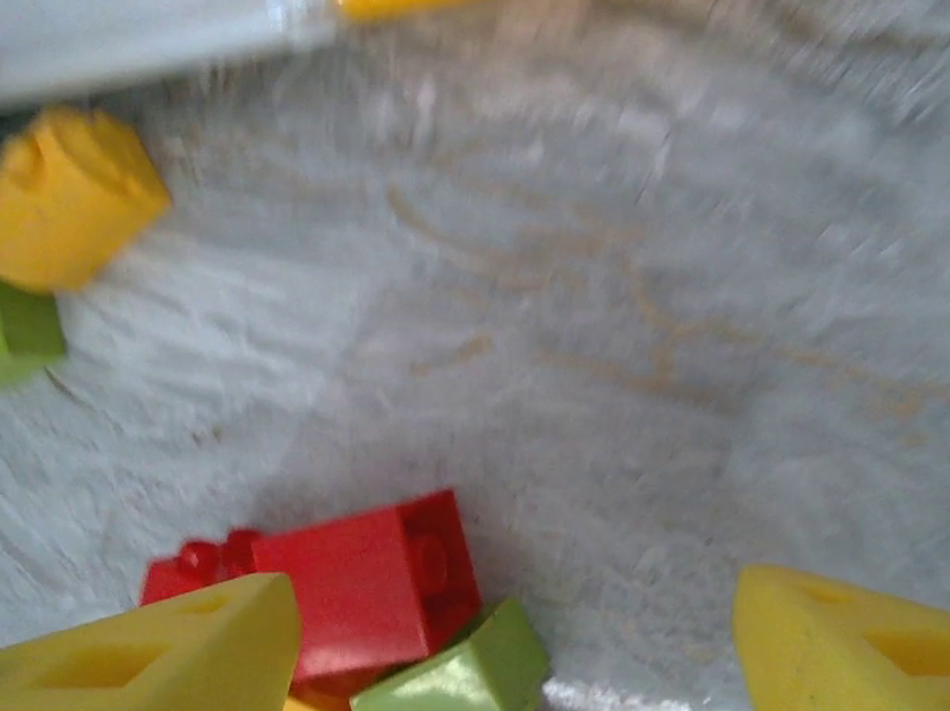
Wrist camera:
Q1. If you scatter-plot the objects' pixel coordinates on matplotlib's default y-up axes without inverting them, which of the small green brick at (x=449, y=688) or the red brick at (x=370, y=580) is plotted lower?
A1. The red brick

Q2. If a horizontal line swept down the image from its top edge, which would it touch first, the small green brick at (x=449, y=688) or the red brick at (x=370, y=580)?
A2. The red brick

